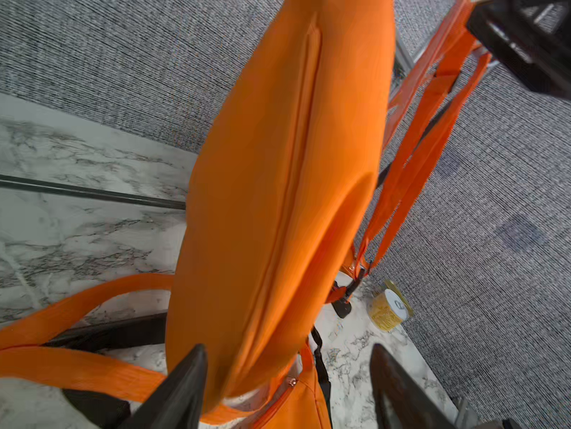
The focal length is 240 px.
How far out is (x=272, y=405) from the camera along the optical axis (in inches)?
11.11

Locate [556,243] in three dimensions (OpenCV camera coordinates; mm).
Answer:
(578, 58, 511)

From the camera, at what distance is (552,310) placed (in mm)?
505

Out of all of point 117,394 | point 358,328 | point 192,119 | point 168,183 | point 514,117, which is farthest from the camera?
point 514,117

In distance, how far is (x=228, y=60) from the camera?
0.496 m

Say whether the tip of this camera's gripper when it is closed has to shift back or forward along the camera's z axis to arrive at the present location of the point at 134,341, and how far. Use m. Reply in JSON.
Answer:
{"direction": "forward", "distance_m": 0.154}

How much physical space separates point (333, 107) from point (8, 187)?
1.255 ft

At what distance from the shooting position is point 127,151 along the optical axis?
1.402 ft

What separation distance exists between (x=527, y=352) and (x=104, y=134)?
0.953m

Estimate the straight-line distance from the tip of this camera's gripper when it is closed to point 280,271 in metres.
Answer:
0.031

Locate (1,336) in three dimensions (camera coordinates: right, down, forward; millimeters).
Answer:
(-220, 88, 182)

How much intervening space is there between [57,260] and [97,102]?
1.023ft

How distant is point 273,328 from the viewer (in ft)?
0.322

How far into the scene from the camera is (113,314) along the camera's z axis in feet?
0.835

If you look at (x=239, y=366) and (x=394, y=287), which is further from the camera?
(x=394, y=287)

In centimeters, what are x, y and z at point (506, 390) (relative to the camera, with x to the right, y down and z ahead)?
(50.3, 37.6, 53.9)

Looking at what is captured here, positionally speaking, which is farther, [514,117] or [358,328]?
[514,117]

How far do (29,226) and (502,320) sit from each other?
34.22 inches

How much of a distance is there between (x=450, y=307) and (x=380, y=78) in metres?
0.719

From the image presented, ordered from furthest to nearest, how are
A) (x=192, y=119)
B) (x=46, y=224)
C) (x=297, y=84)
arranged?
(x=192, y=119)
(x=46, y=224)
(x=297, y=84)

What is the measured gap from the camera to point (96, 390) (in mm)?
209

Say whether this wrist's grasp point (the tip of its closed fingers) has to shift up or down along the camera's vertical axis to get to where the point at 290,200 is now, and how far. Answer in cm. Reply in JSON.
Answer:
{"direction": "up", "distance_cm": 5.8}

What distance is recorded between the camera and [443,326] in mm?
633

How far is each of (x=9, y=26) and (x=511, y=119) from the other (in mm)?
965

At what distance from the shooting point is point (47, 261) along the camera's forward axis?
25.1cm

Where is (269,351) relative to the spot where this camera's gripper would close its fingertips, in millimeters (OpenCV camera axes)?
(-6, 4, 9)

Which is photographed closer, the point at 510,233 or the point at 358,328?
the point at 358,328
